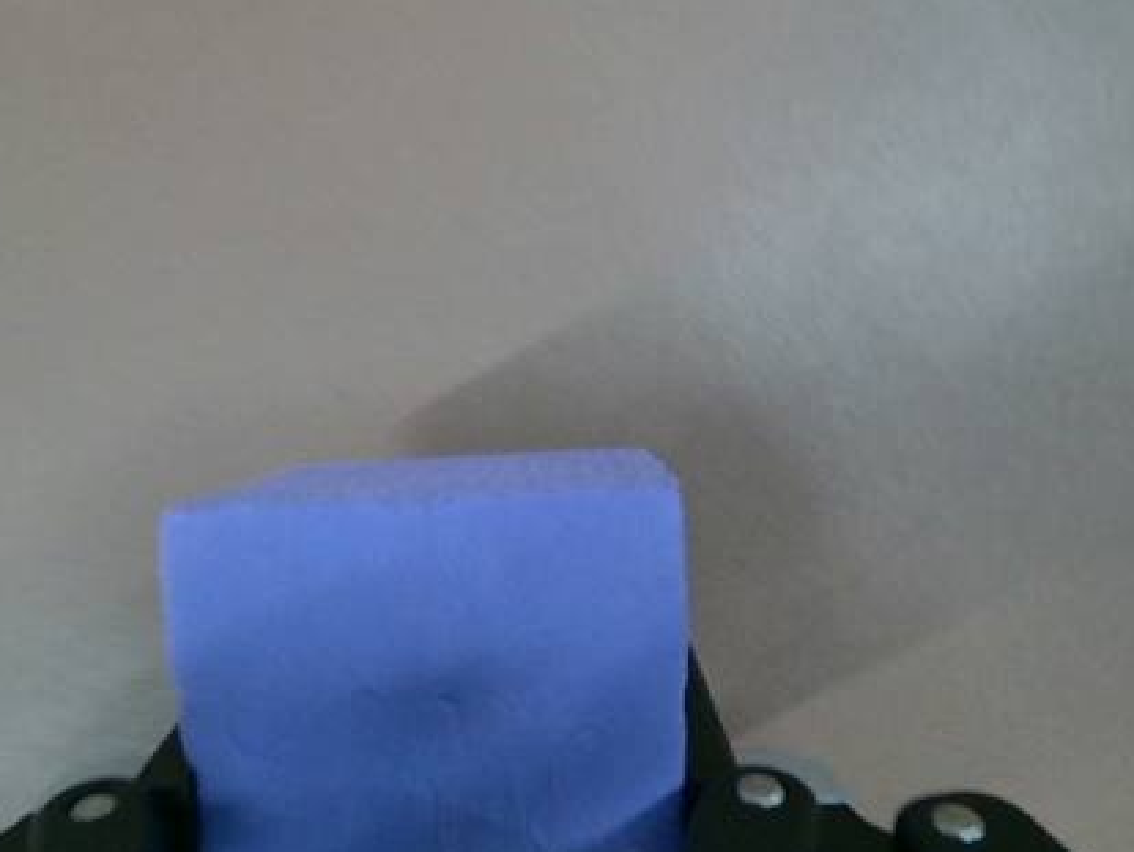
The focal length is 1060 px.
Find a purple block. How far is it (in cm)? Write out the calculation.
Position in the image: (425, 650)
Opposite edges: (182, 702), (680, 702)
Size in pixels = 680 − 182 = 498 px
Physical size ≈ 5.6 cm
Distance from the camera = focal length × physical size ÷ size in pixels = 1060 × 5.6 ÷ 498 = 11.9 cm
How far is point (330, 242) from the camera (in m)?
0.211
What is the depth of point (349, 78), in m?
0.214
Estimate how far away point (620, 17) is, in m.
0.209
